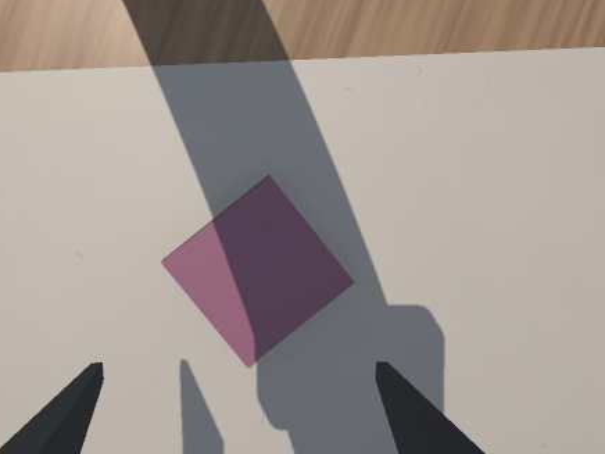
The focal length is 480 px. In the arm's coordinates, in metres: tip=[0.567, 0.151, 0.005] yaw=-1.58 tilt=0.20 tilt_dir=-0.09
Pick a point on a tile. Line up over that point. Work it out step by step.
Tile: pixel (257, 271)
Going straight down, the gripper lands at: (237, 296)
Offset right in the picture ≈ 0.008 m
Offset up in the picture ≈ 0.010 m
Picture right, in the arm's axes = (cos(yaw), sin(yaw)) = (cos(-1.58), sin(-1.58)) = (-0.009, -1.000)
Picture up, in the arm's axes = (-sin(yaw), cos(yaw)) = (1.000, -0.009)
Move = offset right * picture right + offset up * picture up = 0.008 * (-0.009, -1.000) + 0.010 * (1.000, -0.009) = (0.010, -0.008) m
Goal = tip + move = (0.567, 0.151) + (0.010, -0.008) = (0.577, 0.143) m
Distance to move = sqrt(0.010^2 + (-0.008)^2) = 0.013 m
Lined up already (within 0.02 m)? 0.013 < 0.02, so yes
